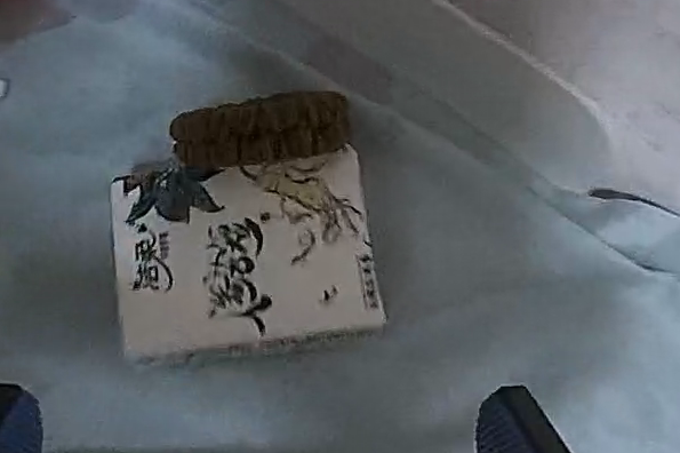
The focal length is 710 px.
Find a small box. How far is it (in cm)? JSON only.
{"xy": [238, 256], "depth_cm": 16.1}
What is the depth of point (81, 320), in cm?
17.5
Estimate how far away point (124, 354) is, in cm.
17.2
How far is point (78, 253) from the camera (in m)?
0.181
